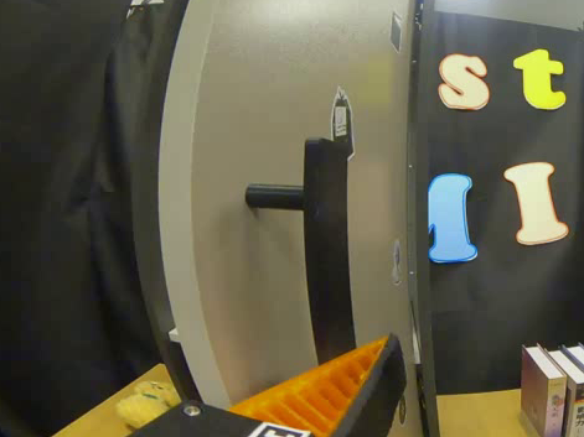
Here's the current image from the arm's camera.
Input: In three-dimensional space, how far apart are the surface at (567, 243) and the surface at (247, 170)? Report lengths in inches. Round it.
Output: I get 46 in.
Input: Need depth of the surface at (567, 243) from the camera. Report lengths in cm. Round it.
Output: The depth is 98 cm.
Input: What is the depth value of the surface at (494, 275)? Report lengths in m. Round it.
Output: Estimated at 1.05 m.
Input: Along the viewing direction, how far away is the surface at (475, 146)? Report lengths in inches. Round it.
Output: Roughly 44 in from the viewpoint.
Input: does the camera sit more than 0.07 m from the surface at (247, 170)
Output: Yes.
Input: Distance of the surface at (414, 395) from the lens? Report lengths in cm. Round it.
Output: Approximately 46 cm.
